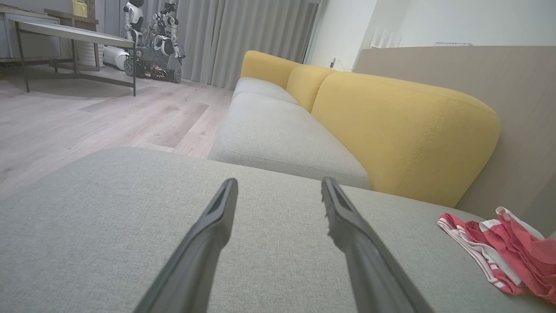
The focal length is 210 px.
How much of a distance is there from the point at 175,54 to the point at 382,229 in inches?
133.98

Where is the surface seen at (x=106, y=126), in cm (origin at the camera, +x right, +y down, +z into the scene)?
(-106.0, -24.5, 127.9)

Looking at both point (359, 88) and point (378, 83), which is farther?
point (359, 88)

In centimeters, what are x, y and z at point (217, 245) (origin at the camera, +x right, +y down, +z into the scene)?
(-2.2, 2.9, 7.7)

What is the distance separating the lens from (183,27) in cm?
312.0

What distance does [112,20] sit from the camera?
110.43 inches

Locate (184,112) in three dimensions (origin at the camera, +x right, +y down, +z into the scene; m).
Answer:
(-0.833, -0.476, 1.893)

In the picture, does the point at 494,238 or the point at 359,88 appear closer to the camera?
the point at 494,238

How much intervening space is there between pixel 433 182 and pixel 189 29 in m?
3.73

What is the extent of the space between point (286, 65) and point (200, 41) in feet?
5.13

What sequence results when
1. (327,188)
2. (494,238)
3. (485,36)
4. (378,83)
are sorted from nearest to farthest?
(327,188), (494,238), (378,83), (485,36)

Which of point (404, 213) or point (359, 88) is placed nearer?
point (404, 213)

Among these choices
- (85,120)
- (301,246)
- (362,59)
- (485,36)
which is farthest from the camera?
(362,59)

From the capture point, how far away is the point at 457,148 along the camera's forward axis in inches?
25.27

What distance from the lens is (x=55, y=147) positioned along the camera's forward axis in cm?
95.8

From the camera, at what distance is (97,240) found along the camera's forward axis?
23.1 cm

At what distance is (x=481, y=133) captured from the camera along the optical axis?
63.1cm

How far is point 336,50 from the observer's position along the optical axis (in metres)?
2.20

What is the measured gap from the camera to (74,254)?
21.1 centimetres

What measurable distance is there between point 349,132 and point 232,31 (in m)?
3.09

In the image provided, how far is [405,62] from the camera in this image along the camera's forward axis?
1.22m

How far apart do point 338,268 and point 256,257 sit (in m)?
0.11

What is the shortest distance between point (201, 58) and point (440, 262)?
3842 mm
